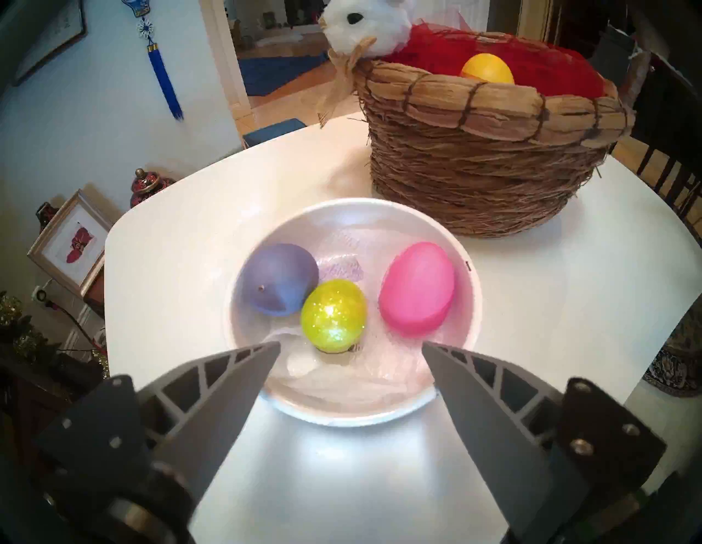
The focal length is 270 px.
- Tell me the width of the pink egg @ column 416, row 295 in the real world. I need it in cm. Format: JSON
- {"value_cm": 3.7}
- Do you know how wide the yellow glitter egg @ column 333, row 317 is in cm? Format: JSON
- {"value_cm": 3.8}
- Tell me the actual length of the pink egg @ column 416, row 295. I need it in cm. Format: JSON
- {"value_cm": 5.3}
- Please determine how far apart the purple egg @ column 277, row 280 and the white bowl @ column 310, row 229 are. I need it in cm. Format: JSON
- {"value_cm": 5.7}
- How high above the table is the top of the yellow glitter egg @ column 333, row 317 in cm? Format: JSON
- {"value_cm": 5.4}
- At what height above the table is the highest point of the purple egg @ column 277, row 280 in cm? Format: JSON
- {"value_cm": 6.1}
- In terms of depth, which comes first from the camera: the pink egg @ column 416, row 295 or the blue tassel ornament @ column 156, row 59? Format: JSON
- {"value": "pink egg"}
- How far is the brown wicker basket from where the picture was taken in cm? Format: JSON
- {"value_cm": 15.6}
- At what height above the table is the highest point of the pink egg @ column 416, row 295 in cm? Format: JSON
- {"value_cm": 5.8}
